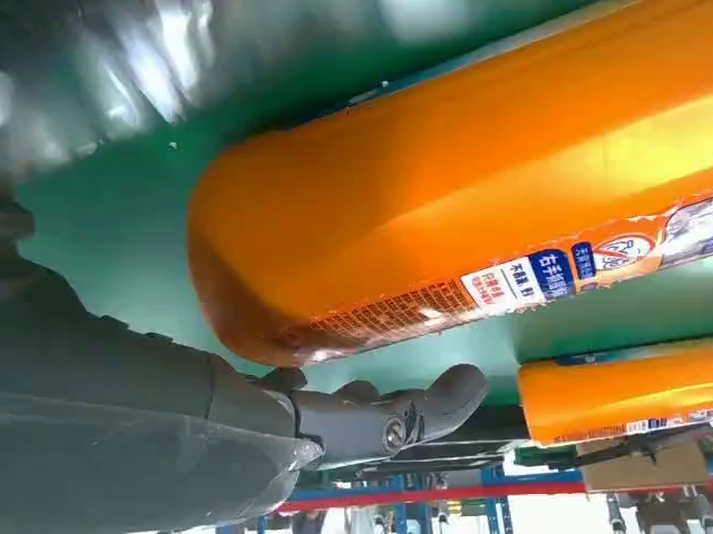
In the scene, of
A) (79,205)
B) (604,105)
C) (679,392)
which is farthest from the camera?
(679,392)

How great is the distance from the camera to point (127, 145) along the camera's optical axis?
17.1 centimetres

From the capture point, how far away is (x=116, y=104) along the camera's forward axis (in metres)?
0.15

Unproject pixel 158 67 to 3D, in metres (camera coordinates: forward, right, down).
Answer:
(0.141, -0.058, -0.059)

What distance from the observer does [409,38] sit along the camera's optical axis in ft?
0.44

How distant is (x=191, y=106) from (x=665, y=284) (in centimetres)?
29.8

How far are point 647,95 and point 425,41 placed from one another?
6.0 centimetres

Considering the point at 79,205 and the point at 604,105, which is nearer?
the point at 604,105

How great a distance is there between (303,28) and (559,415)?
1.240 ft

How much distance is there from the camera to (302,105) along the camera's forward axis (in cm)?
15.7

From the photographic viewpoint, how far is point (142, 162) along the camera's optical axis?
0.18 meters

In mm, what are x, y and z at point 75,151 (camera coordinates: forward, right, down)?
(173, -101, -41)

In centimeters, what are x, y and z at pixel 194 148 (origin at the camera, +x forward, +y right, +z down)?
(17.4, -5.8, -4.3)

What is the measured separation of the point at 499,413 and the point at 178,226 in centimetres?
52.8

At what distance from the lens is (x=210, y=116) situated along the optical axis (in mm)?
160

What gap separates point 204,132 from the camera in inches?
6.57

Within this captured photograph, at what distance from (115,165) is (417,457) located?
2.307ft

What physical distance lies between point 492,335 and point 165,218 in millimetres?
271

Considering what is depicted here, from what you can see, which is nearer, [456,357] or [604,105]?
[604,105]

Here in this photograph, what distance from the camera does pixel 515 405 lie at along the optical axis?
627mm

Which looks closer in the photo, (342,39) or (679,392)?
(342,39)

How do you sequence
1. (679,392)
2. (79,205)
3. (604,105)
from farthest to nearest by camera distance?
(679,392)
(79,205)
(604,105)

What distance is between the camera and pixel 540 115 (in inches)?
4.73
